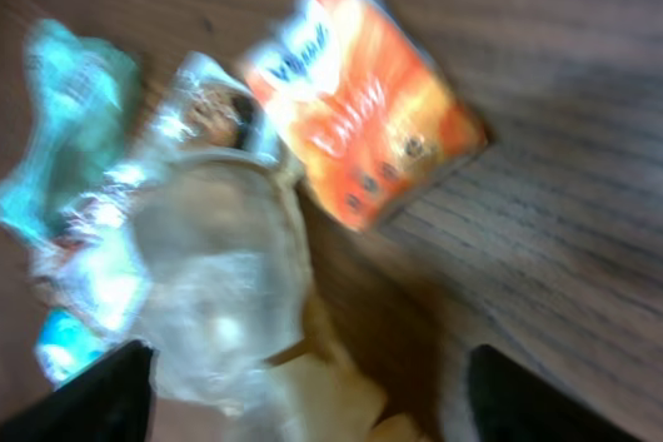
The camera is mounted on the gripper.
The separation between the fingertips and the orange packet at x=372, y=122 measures seven centimetres.
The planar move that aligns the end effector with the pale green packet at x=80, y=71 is twelve centimetres left and five centimetres up.
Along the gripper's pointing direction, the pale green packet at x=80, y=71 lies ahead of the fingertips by fourteen centimetres.
